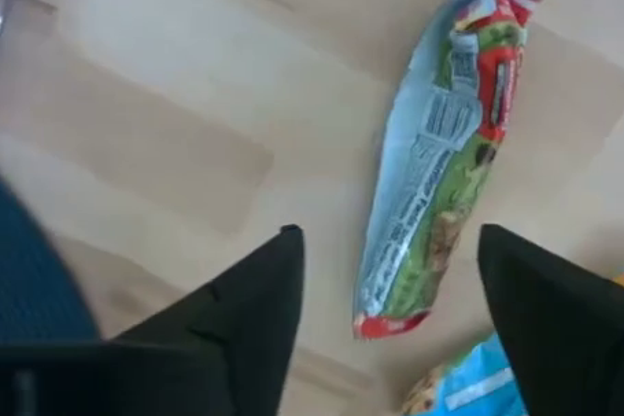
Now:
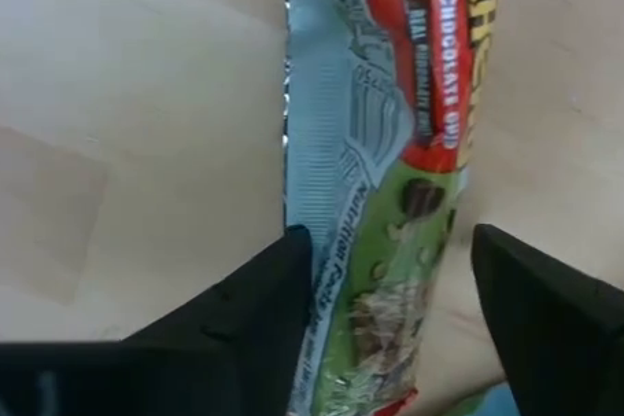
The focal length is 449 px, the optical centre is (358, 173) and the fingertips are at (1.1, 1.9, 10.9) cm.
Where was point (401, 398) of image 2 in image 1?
[424, 312]
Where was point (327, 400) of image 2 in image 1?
[402, 286]
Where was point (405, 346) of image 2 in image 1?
[451, 255]
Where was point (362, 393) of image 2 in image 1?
[421, 287]
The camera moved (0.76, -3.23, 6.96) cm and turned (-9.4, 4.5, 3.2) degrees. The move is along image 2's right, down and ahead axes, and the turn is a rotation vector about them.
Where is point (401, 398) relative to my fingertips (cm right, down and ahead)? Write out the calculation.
In image 1: (424, 312)
Lens distortion: small
With the camera's turn undone = (424, 312) rotated by (9.4, -4.5, -3.2) degrees = (392, 231)
Disparity in y = 231 - 398 = -167 px
Pixels from centre = 231 - 173 = 58 px
Depth = (focal length * move down - pixels from centre * move ahead) / disparity = (449 * (-3.23) - 58 * 6.96) / (-167) = (-1450.27 - 403.68) / (-167) = -1853.95 / (-167) = 11.1 cm
Right of the camera = (x - centre x) * depth / focal length = (401 - 358) * 11.1 / 449 = 1.1 cm
Down from the camera = (y - centre y) * depth / focal length = (398 - 173) * 11.1 / 449 = 5.6 cm
From the fingertips = (right, down, depth) - fingertips = (1.1, 5.6, 11.1) - (1.1, 1.9, 10.9) = (0.0, 3.7, 0.2) cm
If I closed now, would that point be between the fingertips? no
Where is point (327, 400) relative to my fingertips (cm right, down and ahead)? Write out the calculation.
In image 1: (402, 286)
Lens distortion: small
With the camera's turn undone = (402, 286) rotated by (9.4, -4.5, -3.2) degrees = (370, 208)
Disparity in y = 208 - 400 = -192 px
Pixels from centre = 208 - 173 = 35 px
Depth = (focal length * move down - pixels from centre * move ahead) / disparity = (449 * (-3.23) - 35 * 6.96) / (-192) = (-1450.27 - 243.6) / (-192) = -1693.87 / (-192) = 8.8 cm
Right of the camera = (x - centre x) * depth / focal length = (327 - 358) * 8.8 / 449 = -0.6 cm
Down from the camera = (y - centre y) * depth / focal length = (400 - 173) * 8.8 / 449 = 4.4 cm
From the fingertips = (right, down, depth) - fingertips = (-0.6, 4.4, 8.8) - (1.1, 1.9, 10.9) = (-1.7, 2.5, -2.1) cm
If I closed now, would that point be between the fingertips? maybe
